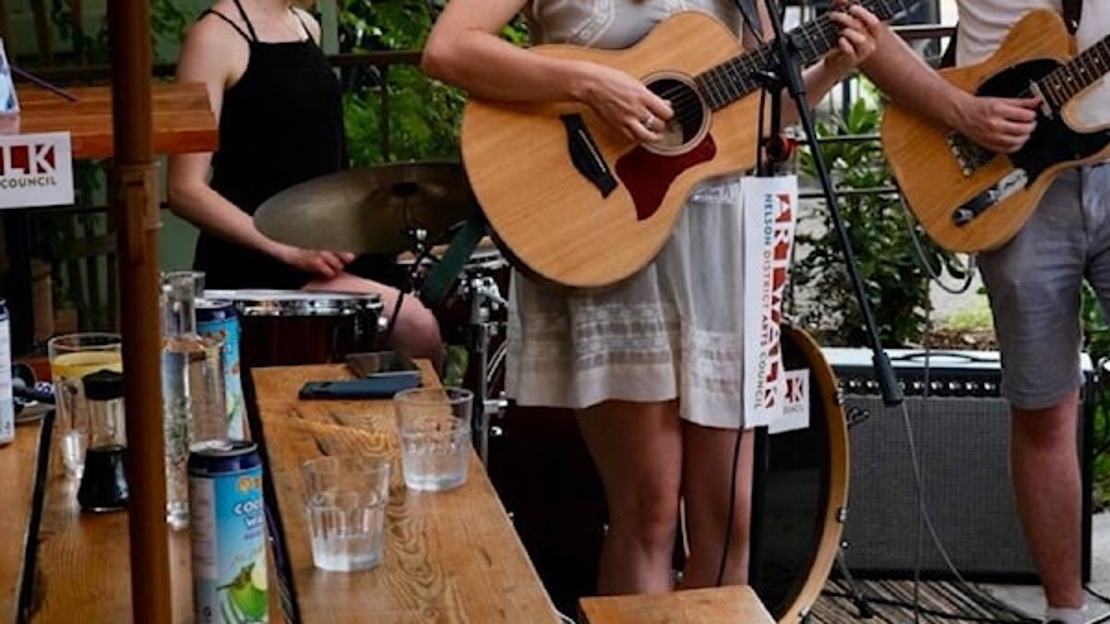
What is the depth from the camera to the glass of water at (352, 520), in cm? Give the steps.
Edge pixels: (347, 453), (347, 573)
Physical span across the view ≈ 14.1 cm
Span in pixels = 573 − 453 = 120 px
Focal length ≈ 2230 px
Distance from the camera = focal length × physical span / span in pixels = 2230 × 14.1 / 120 = 262.0 cm
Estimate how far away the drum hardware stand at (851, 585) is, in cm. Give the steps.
Edge pixels: (838, 541), (870, 618)
Physical span across the view ≈ 19.4 cm
Span in pixels = √((870 − 838)² + (618 − 541)²) = 83 px
Distance from the camera = focal length × physical span / span in pixels = 2230 × 19.4 / 83 = 521.2 cm
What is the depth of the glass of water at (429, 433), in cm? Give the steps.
Edge pixels: (435, 386), (435, 492)
Physical span across the view ≈ 13.8 cm
Span in pixels = 492 − 386 = 106 px
Distance from the camera = focal length × physical span / span in pixels = 2230 × 13.8 / 106 = 290.3 cm
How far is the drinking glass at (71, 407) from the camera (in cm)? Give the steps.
Edge pixels: (61, 334), (77, 482)
Physical span across the view ≈ 20.2 cm
Span in pixels = √((77 − 61)² + (482 − 334)²) = 149 px
Distance from the camera = focal length × physical span / span in pixels = 2230 × 20.2 / 149 = 302.3 cm
